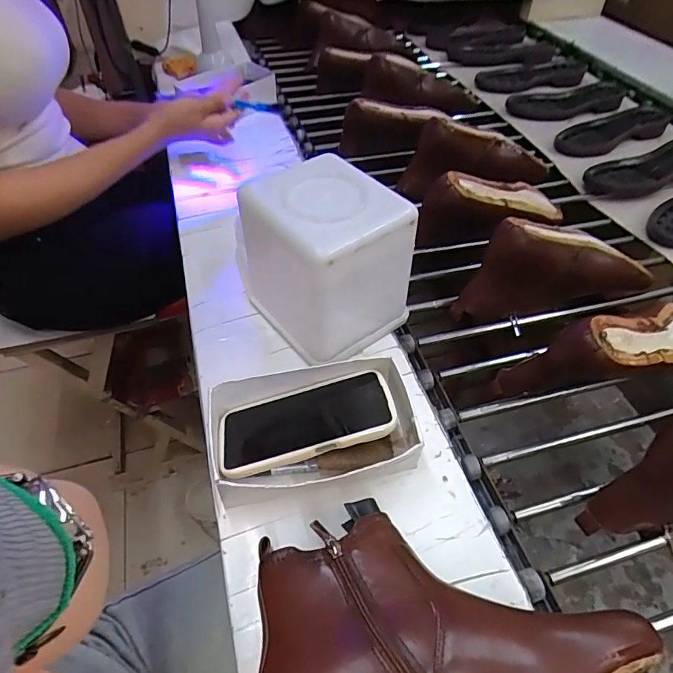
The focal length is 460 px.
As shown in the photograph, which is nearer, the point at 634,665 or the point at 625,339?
the point at 634,665

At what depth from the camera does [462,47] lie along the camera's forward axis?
52.65 inches

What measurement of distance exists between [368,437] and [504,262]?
0.31 m

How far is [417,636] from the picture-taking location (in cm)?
30.6

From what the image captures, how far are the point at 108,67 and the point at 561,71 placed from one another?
1237 mm

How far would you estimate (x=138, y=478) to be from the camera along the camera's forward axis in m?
1.27

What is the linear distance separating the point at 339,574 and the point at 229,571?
0.341 ft

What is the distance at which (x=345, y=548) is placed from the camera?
1.173 ft

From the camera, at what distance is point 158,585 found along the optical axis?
1.575 ft

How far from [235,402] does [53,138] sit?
0.56 m

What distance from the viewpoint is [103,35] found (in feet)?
3.77

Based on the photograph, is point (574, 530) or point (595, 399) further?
point (595, 399)

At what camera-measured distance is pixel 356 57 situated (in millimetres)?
1152

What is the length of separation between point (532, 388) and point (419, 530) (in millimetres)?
222

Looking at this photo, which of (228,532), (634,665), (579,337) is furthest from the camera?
(579,337)

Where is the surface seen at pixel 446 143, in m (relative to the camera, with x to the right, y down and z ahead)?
(0.185, -0.325, 0.779)

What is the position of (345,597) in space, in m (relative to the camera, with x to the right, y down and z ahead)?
(0.006, 0.186, 0.330)

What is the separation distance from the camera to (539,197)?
75.0cm

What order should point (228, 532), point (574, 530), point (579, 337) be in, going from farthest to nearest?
point (574, 530), point (579, 337), point (228, 532)

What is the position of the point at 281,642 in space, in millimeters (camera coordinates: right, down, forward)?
(-37, 206, 311)

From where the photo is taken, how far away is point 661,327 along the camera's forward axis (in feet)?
1.71

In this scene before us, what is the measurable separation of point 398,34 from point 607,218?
121.7cm

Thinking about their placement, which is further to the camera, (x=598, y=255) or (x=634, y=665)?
(x=598, y=255)
